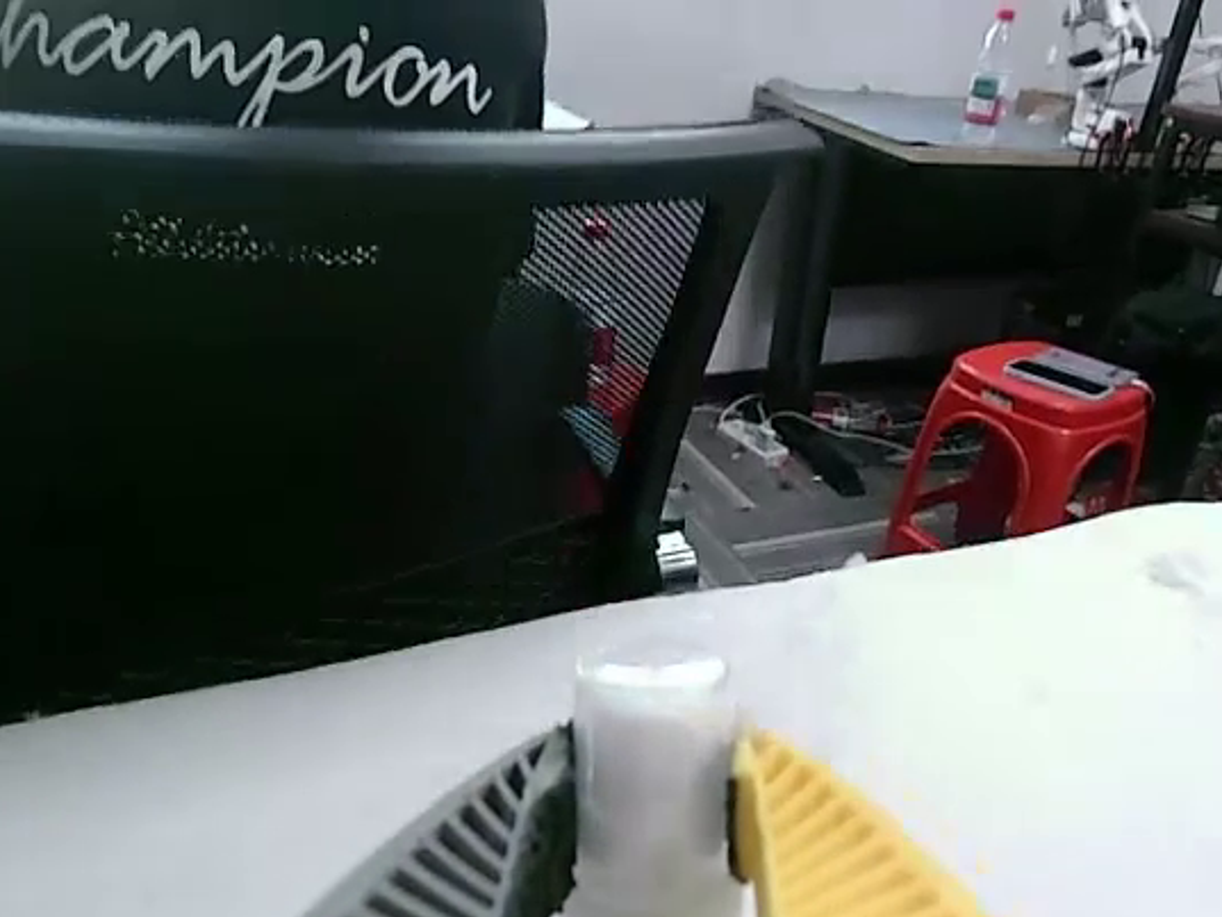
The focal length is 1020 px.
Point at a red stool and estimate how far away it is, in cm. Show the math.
Position in the image: (1057, 410)
Endpoints: (913, 456), (1148, 415)
Size in pixels = √((1148 - 913)² + (456 - 415)²) = 239 px
Physical size ≈ 37.3 cm
Distance from the camera = focal length · physical size / size in pixels = 1020 · 37.3 / 239 = 159.2 cm
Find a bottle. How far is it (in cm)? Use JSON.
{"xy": [986, 103], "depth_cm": 200.6}
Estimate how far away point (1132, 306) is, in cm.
183.7
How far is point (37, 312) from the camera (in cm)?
42.8
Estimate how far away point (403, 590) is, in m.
0.650
